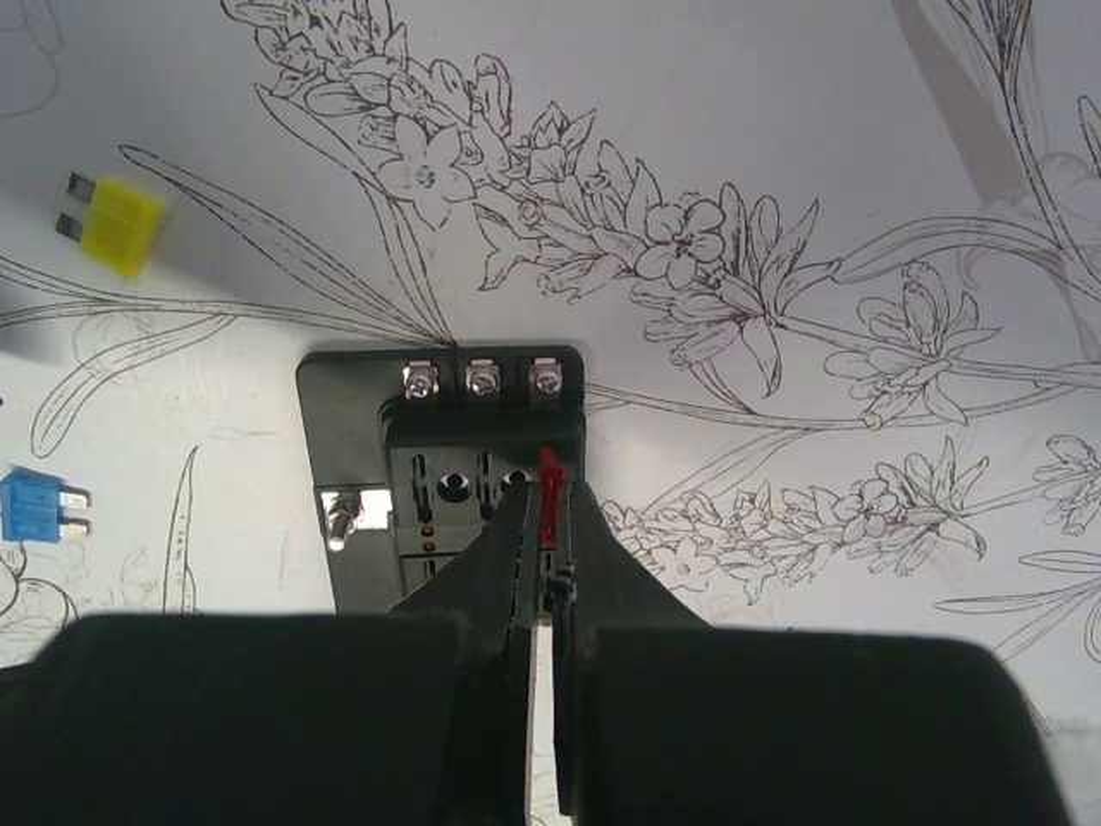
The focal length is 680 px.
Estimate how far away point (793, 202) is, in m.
0.16
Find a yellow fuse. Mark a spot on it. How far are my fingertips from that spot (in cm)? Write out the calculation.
Where the fingertips would meet: pixel (530, 498), depth ≈ 14.9 cm
Yellow fuse: pixel (116, 233), depth ≈ 14.7 cm
Forward = object depth − fingertip depth = 14.7 − 14.9 = -0.2 cm
Right of the fingertips ≈ -9.1 cm
Down from the fingertips ≈ -5.8 cm
Distance = √(forward² + right² + down²) = √((-0.2)² + (-9.1)² + (-5.8)²) = 10.8 cm
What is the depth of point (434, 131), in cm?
14.7
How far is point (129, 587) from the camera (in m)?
0.19
